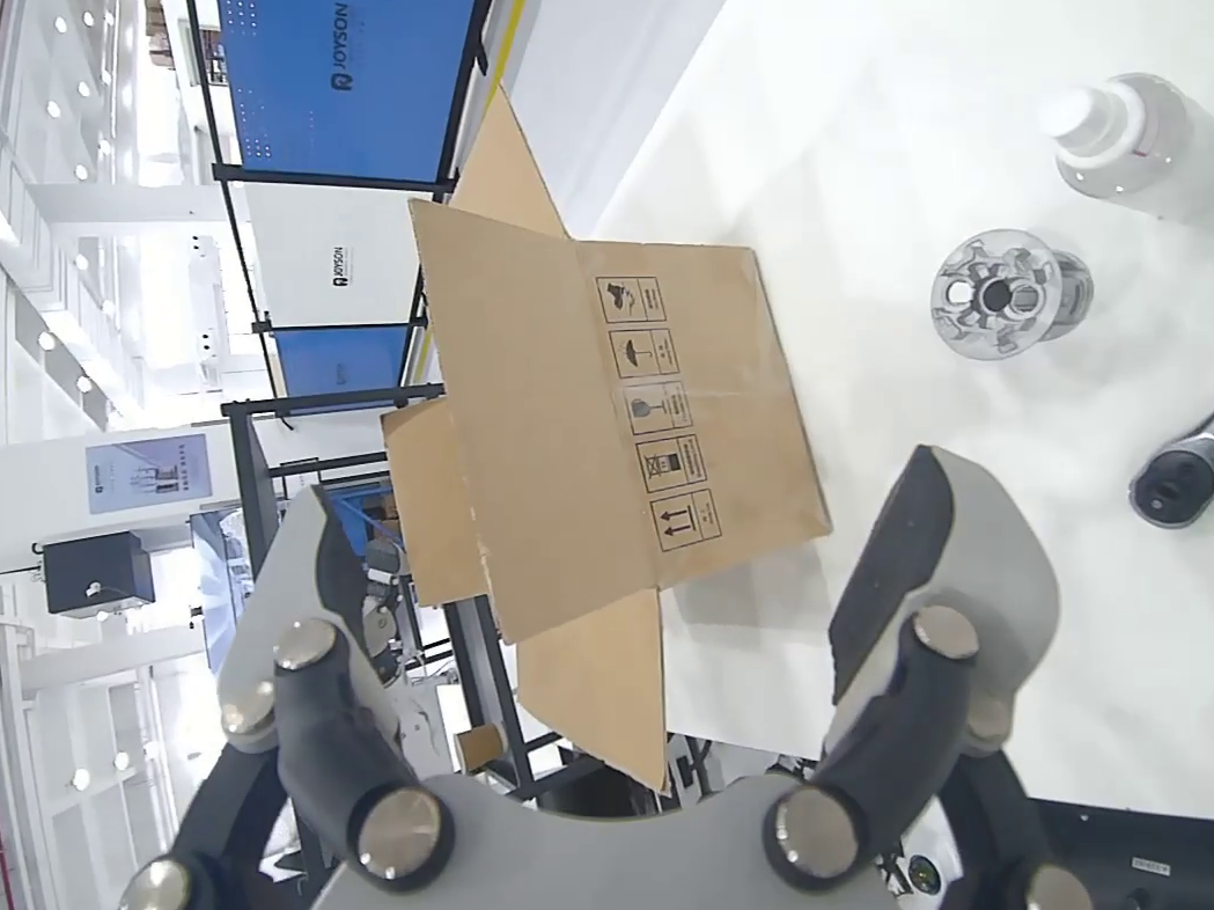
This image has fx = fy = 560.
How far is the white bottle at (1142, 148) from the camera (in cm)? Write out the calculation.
Physical span: about 4.1 cm
Endpoints: (1126, 206), (1162, 80)
Apparent span = sqrt((1162 - 1126)^2 + (206 - 80)^2) = 131 px
Depth = focal length * physical span / apparent span = 560 * 4.1 / 131 = 17.5 cm
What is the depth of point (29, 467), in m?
2.78
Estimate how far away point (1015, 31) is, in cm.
27.4
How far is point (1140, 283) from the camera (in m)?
0.25
